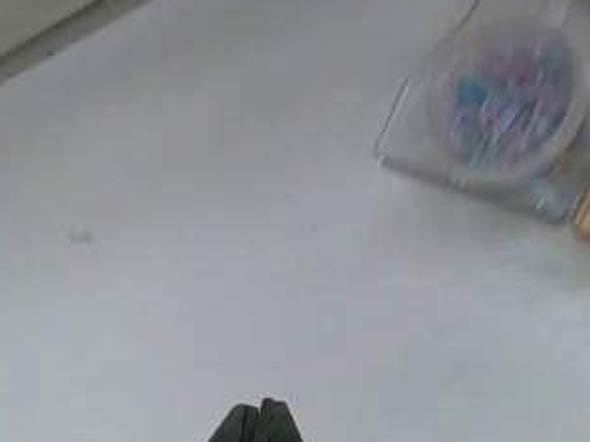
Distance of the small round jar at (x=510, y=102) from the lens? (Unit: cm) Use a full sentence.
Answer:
Along the camera's viewing axis, the small round jar at (x=510, y=102) is 28.4 cm out.
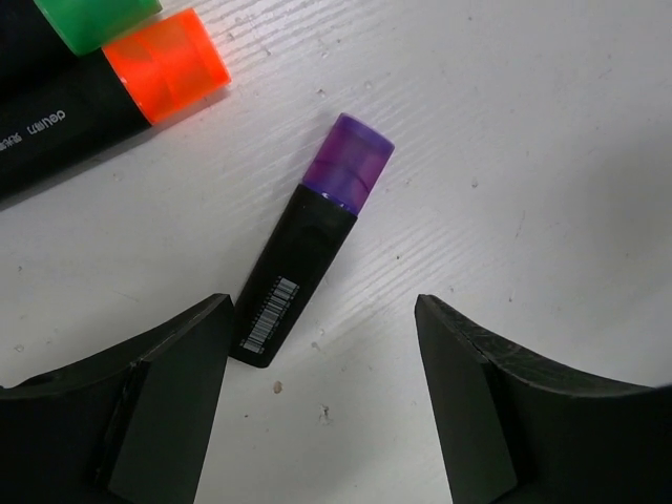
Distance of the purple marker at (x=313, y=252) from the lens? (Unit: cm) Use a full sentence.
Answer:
Along the camera's viewing axis, the purple marker at (x=313, y=252) is 16.0 cm out.
